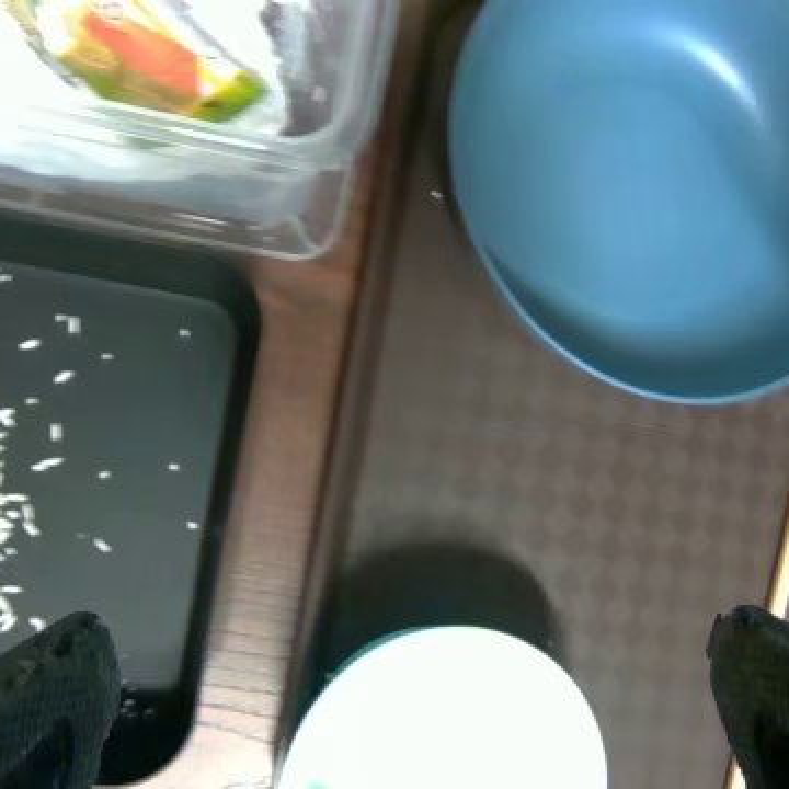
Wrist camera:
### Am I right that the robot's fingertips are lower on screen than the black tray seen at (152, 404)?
yes

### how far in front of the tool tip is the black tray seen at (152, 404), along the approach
18.3 centimeters

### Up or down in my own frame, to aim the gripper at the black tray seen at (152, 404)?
down

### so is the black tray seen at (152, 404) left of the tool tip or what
yes

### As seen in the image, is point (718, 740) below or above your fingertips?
below

